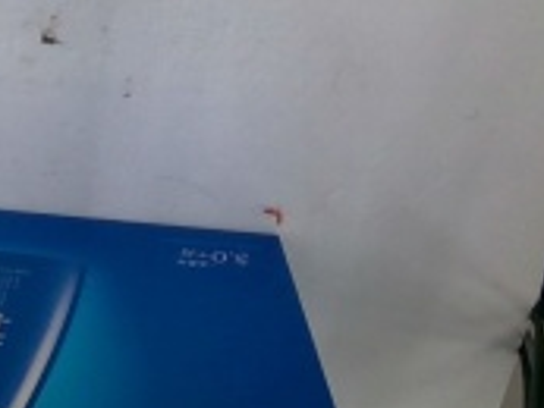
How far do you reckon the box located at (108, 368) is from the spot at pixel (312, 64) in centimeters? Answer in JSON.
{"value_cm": 16.2}
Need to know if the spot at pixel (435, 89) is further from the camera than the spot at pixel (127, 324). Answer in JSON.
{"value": true}
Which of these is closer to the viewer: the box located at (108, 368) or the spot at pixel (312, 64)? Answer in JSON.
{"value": "box located at (108, 368)"}
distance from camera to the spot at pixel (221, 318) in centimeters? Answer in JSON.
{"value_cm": 26.4}
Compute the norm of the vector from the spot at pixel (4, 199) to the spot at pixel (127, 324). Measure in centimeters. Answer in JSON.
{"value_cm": 10.5}
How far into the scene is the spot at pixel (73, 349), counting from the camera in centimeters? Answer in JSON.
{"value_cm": 22.9}
